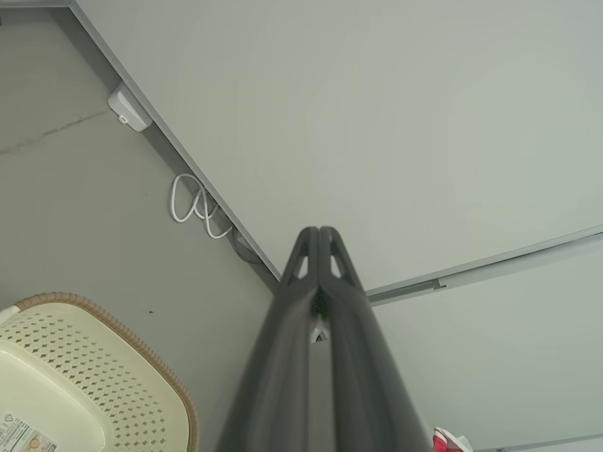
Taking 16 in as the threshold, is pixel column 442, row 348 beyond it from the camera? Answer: yes
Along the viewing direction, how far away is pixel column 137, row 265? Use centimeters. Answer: 64.6 cm
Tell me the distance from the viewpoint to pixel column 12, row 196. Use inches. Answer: 19.4 in
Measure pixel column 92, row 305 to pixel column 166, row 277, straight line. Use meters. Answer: 0.313 m
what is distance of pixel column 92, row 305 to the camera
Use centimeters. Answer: 38.7 cm
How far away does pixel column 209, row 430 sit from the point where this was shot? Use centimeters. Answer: 65.9 cm
